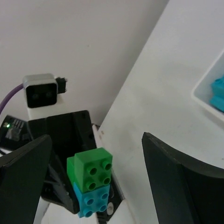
* **further back: the green brick seen at (91, 170) or the spot at (104, 123):** The spot at (104, 123).
* **the spot at (91, 151) camera distance:** 7 inches.
* **the cyan brick seen at (91, 200) distance from lens:** 7 inches.
* **the spot at (204, 152) distance from lens:** 12 inches.
* **sensor-to-spot at (202, 173) distance:** 3 inches.
